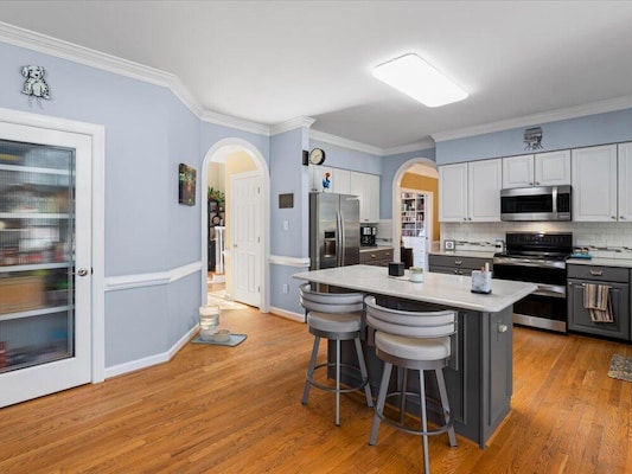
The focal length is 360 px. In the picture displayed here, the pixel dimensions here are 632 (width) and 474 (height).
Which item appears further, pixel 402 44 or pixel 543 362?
pixel 543 362

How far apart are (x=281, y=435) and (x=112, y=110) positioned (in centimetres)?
285

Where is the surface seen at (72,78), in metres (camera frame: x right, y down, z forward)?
(-1.91, -1.24, 2.73)

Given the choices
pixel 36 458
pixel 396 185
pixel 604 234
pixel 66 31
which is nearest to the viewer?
pixel 36 458

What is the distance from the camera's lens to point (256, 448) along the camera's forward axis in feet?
6.89

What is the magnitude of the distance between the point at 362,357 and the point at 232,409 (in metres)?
1.01

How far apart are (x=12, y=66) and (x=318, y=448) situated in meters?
3.32

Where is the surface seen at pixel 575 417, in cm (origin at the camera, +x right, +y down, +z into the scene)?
(176, 123, 249)

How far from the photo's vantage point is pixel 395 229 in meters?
6.38

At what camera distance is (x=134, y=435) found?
7.22ft

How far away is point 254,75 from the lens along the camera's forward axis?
3.25 metres

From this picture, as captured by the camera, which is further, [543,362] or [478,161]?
[478,161]

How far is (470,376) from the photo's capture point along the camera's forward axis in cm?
215

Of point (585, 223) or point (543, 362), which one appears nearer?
point (543, 362)

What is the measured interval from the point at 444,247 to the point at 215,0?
4660 mm

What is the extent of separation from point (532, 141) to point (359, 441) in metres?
4.29

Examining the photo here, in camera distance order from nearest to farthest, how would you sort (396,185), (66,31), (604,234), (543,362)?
(66,31) < (543,362) < (604,234) < (396,185)

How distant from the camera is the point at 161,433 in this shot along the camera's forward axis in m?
2.23

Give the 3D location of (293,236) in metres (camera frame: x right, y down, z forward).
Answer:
(-0.31, -0.01, 4.82)

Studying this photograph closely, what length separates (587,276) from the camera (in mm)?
4103

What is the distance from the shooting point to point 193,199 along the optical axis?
13.2 feet

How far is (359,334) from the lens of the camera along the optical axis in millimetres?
2420

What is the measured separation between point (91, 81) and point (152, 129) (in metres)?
0.57
